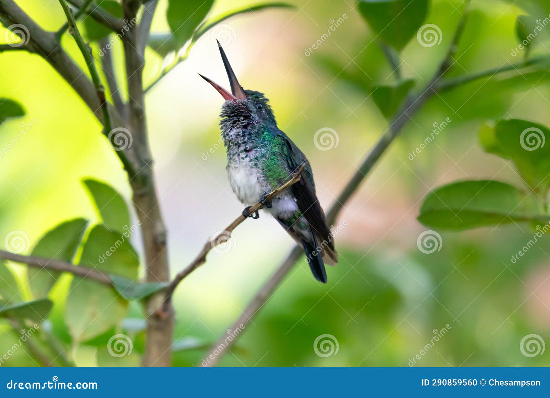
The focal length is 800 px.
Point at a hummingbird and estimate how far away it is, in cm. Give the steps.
Position in the image: (272, 170)
Edges: (219, 43), (326, 281)
Apparent size = sqrt((326 - 219)**2 + (281 - 43)**2) = 261 px
Real size ~ 10.8 cm
Distance from the camera = focal length * real size / apparent size = 800 * 10.8 / 261 = 33.1 cm
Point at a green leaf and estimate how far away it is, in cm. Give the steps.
Position in the image: (476, 206)
Edges: (420, 209), (537, 202)
Apparent size = sqrt((537 - 420)**2 + (209 - 202)**2) = 117 px
Real size ~ 3.8 cm
Distance from the camera = focal length * real size / apparent size = 800 * 3.8 / 117 = 26.0 cm
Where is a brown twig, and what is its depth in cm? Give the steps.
Position in the image: (223, 239)
Edges: (163, 307), (302, 165)
Apparent size = sqrt((302 - 163)**2 + (307 - 165)**2) = 199 px
Real size ~ 6.2 cm
Distance from the camera = focal length * real size / apparent size = 800 * 6.2 / 199 = 24.9 cm
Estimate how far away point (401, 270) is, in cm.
33.2
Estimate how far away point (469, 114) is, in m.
0.332
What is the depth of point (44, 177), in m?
0.361
